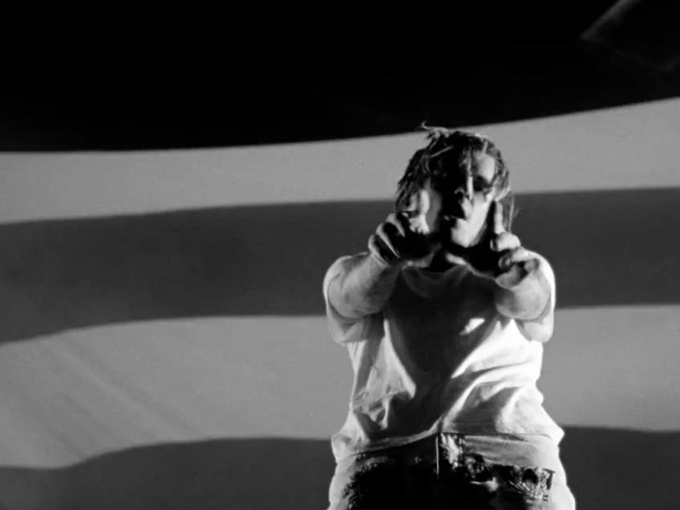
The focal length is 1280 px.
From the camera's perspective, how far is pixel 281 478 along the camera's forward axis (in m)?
3.21

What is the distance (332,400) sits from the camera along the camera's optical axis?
129 inches

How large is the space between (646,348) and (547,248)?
0.37 m

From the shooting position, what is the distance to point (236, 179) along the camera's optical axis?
11.6ft

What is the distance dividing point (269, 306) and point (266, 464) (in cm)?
42

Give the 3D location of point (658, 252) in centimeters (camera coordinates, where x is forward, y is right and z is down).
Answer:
(333, 84, -1)

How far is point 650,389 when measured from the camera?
3177 mm

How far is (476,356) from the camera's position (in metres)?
1.62

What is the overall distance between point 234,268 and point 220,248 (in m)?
0.08

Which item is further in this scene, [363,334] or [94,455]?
[94,455]

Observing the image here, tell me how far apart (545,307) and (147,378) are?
186 cm

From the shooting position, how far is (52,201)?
11.5ft

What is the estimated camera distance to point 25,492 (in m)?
3.25

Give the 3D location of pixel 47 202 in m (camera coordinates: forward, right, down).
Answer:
(3.50, -0.78, -0.14)

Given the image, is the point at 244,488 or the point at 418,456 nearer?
the point at 418,456

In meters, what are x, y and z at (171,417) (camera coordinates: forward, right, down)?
(3.28, -0.43, 0.42)

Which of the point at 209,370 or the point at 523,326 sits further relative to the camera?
the point at 209,370

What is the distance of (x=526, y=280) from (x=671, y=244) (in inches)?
72.0

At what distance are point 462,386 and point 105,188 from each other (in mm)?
2116

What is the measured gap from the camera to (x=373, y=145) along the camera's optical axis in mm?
3487

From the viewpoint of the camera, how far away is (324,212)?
347 centimetres
